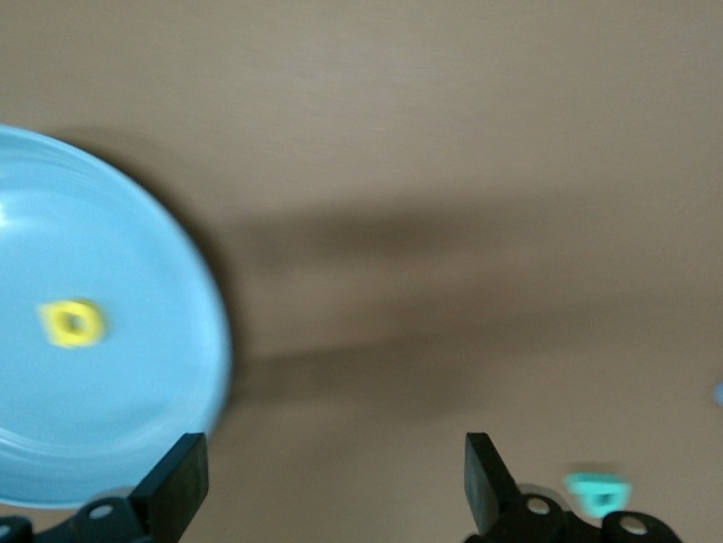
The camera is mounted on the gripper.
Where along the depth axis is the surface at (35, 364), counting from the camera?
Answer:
23.4 centimetres
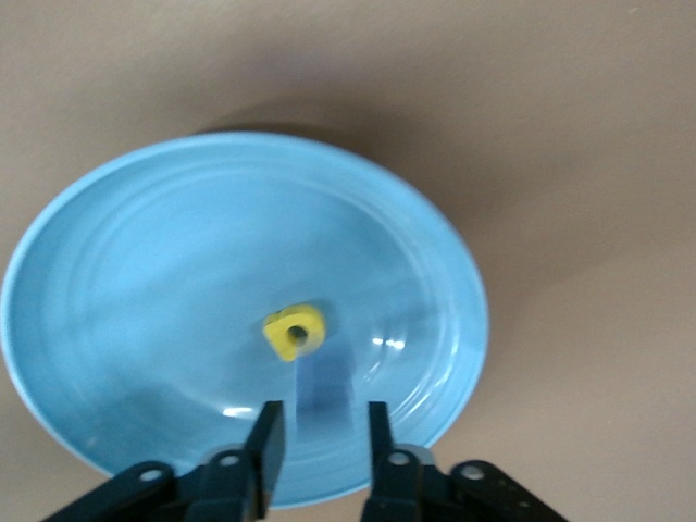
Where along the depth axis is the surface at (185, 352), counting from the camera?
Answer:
19.5 centimetres
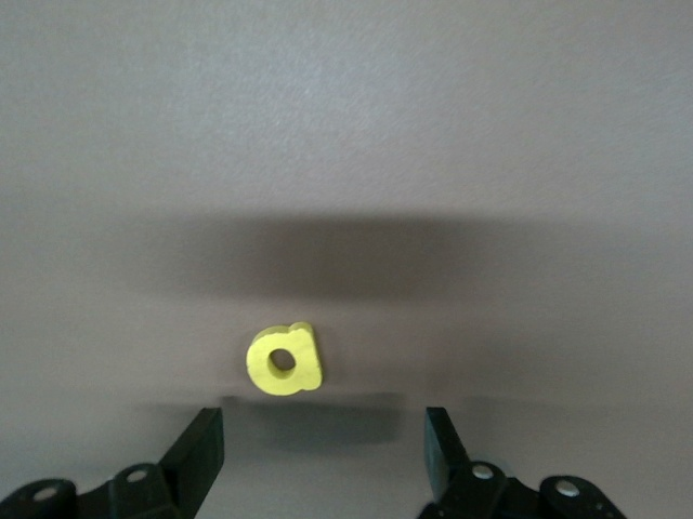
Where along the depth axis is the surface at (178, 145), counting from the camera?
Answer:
13.9 centimetres
